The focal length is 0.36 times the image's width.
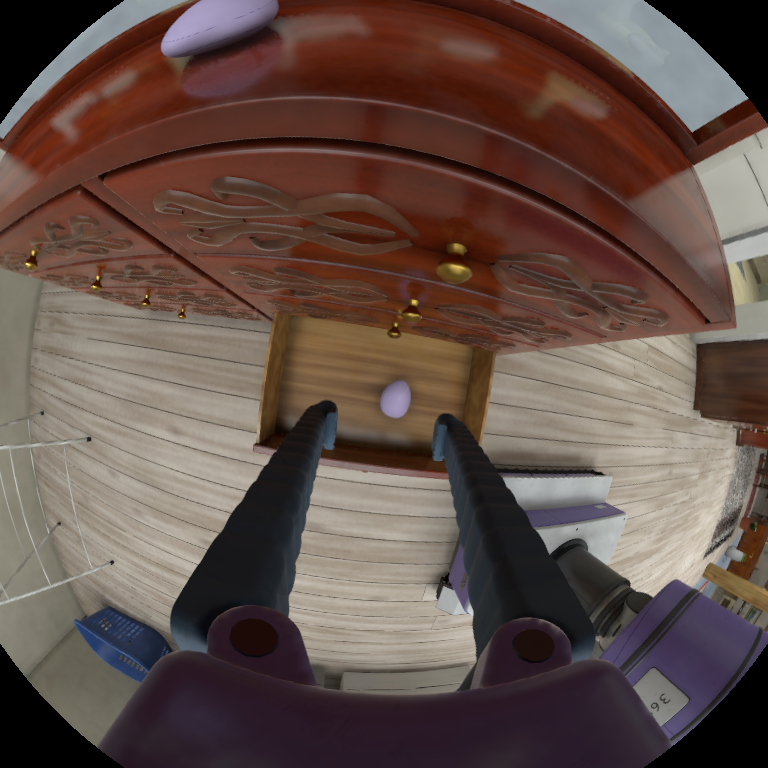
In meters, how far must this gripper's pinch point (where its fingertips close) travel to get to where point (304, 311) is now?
0.263

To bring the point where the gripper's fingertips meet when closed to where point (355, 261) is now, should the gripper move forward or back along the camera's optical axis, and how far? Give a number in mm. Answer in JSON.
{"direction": "back", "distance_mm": 81}

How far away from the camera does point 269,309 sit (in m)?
0.469

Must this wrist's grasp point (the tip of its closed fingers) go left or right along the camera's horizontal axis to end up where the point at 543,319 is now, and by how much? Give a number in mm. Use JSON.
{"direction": "right", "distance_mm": 175}

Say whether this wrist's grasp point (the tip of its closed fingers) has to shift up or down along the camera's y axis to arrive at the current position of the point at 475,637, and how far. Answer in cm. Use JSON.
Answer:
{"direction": "down", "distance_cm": 3.1}

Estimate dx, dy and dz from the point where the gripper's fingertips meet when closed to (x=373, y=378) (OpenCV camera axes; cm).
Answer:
(-2.6, -6.2, 36.1)

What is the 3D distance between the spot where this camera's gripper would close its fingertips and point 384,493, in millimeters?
519

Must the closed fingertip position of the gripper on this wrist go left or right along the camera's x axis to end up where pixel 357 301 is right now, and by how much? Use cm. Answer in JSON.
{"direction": "left", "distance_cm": 3.4}

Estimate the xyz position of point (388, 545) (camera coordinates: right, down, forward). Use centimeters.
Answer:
(1.4, 49.3, 75.5)

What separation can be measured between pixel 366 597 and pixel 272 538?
965mm

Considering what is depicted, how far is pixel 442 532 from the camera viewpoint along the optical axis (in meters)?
0.771

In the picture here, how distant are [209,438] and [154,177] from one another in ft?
2.506

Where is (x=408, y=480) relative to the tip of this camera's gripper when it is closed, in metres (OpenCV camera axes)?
(0.068, 0.223, 0.455)

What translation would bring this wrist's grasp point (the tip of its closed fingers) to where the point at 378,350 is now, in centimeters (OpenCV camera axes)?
(-1.5, -12.9, 36.0)

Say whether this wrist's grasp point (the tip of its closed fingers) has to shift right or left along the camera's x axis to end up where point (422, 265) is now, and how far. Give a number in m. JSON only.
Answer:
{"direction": "right", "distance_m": 0.029}

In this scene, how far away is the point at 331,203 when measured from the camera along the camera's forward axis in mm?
128

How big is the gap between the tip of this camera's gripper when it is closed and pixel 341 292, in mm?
163

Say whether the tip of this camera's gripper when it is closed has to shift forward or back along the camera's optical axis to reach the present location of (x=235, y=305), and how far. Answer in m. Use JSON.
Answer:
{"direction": "forward", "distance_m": 0.150}

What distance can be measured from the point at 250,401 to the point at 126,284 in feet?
1.492

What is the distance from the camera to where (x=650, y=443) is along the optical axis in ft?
2.870
